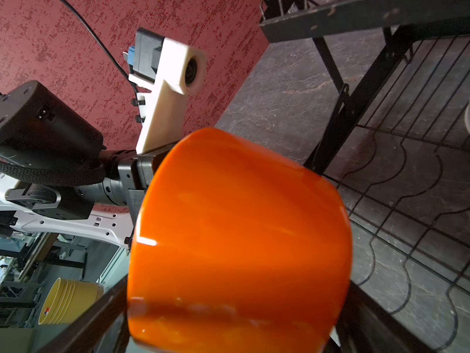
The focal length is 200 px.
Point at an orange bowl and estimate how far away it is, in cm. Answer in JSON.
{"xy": [241, 255], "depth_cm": 6.4}
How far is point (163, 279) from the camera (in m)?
0.064
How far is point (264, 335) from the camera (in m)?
0.067
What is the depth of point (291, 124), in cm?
44.4
